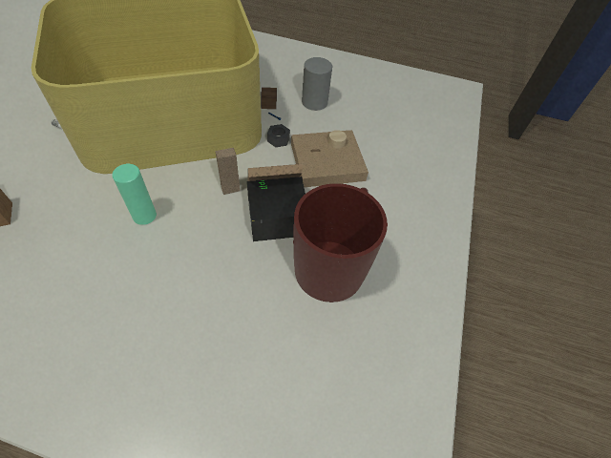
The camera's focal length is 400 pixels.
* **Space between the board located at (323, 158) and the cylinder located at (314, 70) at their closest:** 0.076 meters
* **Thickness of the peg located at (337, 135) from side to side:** 0.026 meters
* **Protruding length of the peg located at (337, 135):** 0.013 meters
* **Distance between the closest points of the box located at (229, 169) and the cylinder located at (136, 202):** 0.092 meters
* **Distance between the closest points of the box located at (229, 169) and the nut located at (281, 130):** 0.094 meters
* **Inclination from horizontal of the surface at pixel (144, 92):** 90 degrees
